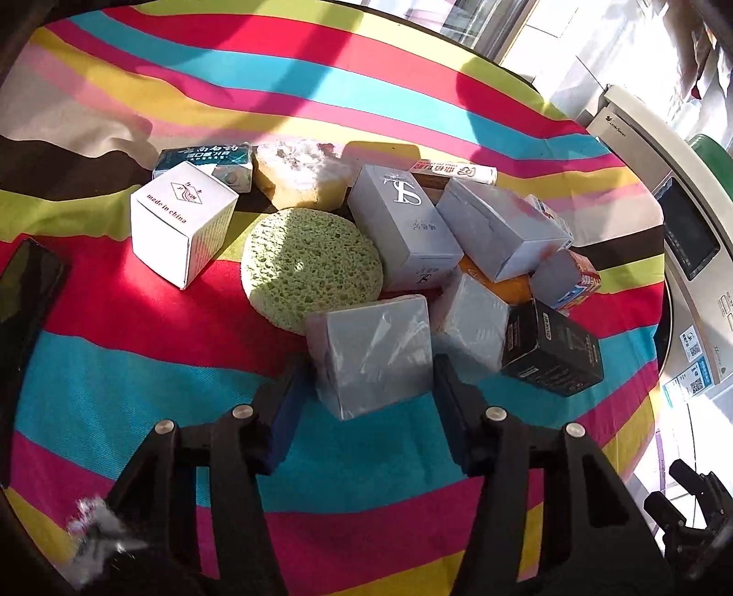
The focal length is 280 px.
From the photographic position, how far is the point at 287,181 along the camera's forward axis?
0.16 metres

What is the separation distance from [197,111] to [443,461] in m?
0.36

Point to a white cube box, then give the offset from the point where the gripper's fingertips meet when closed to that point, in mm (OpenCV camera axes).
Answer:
(181, 220), offset (-75, -62, -37)

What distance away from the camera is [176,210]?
0.307 feet

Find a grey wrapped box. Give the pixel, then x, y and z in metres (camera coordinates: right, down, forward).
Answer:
(374,353), at (0.002, 0.023, 0.101)

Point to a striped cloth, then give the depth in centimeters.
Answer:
(138,366), 9.0 centimeters

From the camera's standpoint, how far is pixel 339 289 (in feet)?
0.45

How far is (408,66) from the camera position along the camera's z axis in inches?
12.09

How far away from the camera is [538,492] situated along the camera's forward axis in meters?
0.12

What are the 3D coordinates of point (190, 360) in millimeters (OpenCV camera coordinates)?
(-78, 31, 103)

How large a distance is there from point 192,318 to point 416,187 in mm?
155

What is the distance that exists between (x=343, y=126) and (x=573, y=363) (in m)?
0.31

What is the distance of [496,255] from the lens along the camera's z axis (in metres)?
0.15

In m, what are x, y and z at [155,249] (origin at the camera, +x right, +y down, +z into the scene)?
(-0.097, -0.018, 0.101)

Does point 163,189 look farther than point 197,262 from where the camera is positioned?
No

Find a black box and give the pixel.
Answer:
(552, 353)

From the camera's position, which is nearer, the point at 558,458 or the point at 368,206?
the point at 558,458

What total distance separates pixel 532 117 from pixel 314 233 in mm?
499

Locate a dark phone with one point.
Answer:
(28, 284)

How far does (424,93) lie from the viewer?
0.33 metres

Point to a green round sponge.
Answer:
[312,266]

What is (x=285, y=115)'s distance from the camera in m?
0.26

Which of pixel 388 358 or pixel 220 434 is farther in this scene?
pixel 388 358
